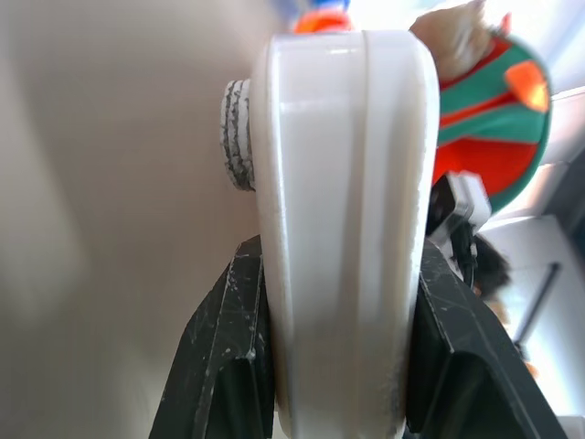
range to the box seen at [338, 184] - 6 cm
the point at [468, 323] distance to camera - 6 cm
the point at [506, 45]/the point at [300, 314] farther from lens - the point at [506, 45]
